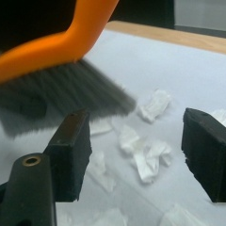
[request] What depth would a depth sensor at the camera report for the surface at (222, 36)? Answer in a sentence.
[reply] Its depth is about 62.1 inches.
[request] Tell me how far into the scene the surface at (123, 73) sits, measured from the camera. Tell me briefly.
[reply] 15.6 inches from the camera.
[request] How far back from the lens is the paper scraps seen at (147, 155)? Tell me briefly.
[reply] Approximately 9.2 inches.
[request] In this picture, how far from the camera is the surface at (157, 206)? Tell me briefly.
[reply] Maybe 8.0 inches.
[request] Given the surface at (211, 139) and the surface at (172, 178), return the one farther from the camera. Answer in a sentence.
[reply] The surface at (172, 178) is further away.
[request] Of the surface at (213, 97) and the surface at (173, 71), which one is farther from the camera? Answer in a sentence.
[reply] The surface at (173, 71) is more distant.
